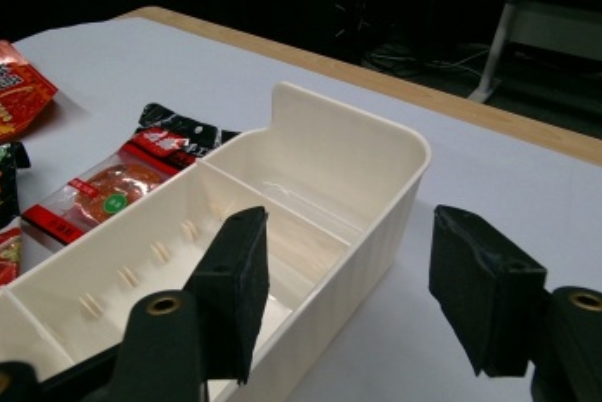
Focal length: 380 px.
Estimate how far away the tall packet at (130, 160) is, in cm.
30.5
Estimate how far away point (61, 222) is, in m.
0.271
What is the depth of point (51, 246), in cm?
26.9
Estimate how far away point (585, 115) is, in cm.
155.0
